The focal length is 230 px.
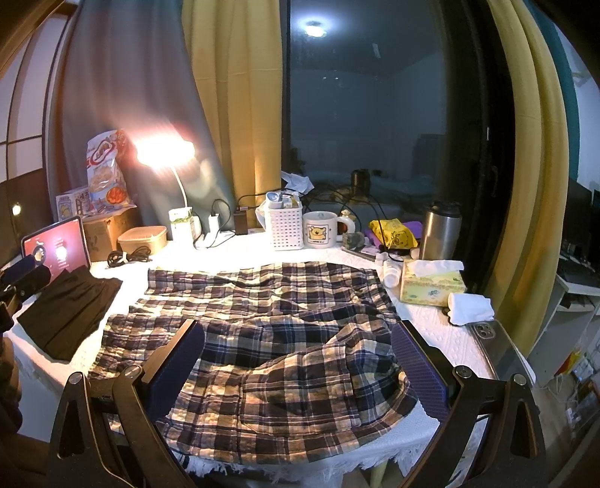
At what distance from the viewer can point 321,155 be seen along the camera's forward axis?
650 mm

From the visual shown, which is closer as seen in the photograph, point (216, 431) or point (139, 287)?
point (216, 431)

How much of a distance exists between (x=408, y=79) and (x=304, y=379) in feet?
2.971

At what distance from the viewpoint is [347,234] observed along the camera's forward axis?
0.568 meters

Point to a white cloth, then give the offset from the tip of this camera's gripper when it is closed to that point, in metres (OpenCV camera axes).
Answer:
(471,306), offset (0.287, 0.050, 0.169)

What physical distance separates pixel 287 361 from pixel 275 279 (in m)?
0.212

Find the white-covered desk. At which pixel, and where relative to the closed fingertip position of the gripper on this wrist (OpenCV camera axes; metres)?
[442, 330], offset (0.225, 0.084, 0.169)

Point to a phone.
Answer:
(492,337)

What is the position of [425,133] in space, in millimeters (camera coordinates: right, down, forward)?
(454, -435, 655)

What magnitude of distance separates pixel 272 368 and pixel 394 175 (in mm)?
707

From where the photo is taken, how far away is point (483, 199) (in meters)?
0.618

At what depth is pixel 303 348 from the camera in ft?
0.895

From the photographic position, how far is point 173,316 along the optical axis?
0.318 meters

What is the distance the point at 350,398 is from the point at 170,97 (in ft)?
2.383

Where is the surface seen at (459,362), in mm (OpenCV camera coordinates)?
(222, 150, 235)

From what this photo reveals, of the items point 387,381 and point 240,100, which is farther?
point 240,100

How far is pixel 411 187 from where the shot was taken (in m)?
0.716

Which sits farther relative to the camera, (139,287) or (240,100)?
(240,100)

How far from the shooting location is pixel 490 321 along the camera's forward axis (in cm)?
27.7

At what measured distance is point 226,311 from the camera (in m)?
0.364
